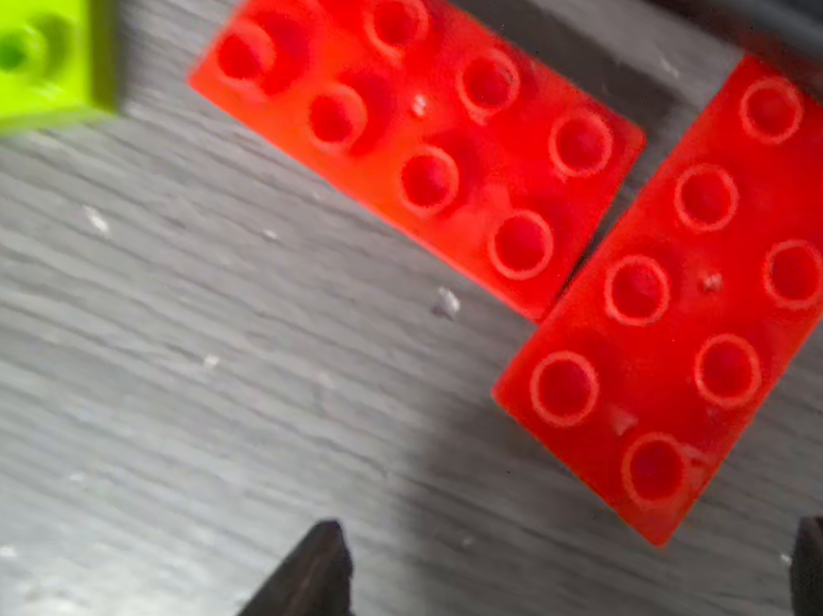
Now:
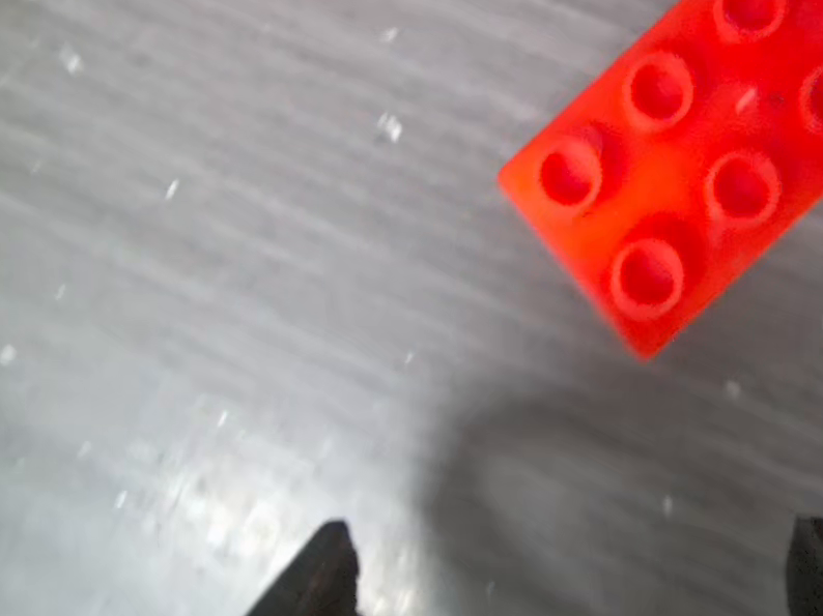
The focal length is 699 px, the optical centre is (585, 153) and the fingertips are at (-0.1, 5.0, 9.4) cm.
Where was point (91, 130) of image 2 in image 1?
[118, 298]
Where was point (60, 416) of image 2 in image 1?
out of view
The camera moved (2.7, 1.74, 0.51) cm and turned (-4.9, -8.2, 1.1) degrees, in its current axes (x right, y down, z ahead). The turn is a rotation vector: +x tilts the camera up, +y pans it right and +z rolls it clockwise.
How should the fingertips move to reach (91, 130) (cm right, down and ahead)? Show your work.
Match in image 1: (118, 298)
Lens distortion: small
Corrected for the turn = (118, 298) rotated by (4.9, 8.2, -1.1) degrees = (258, 235)
Shift in x = 258 − 91 = 167 px
Pixels from centre = 258 − 585 = -327 px
Depth = (focal length × move right − pixels from centre × move ahead) / shift = (699 × 2.7 − (-327) × 0.51) / 167 = (1887.3 − (-166.77)) / 167 = 2054.07 / 167 = 12.3 cm
Right of the camera = (x − centre x) × depth / focal length = (91 − 585) × 12.3 / 699 = -8.7 cm
Down from the camera = (y − centre y) × depth / focal length = (130 − 153) × 12.3 / 699 = -0.4 cm
From the fingertips = (right, down, depth) − fingertips = (-8.7, -0.4, 12.3) − (-0.1, 5.0, 9.4) = (-8.6, -5.4, 2.9) cm
Would closing now pinch that exact spot? no
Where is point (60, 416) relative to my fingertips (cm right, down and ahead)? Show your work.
Match in image 1: out of view, so can't triangulate
Depth by eye ≈ 11.8 cm
Right of the camera ≈ -8.9 cm
Down from the camera ≈ 4.2 cm
From the fingertips = (right, down, depth) − fingertips = (-8.9, 4.2, 11.8) − (-0.1, 5.0, 9.4) = (-8.8, -0.8, 2.4) cm
Would closing now pinch that exact spot? no
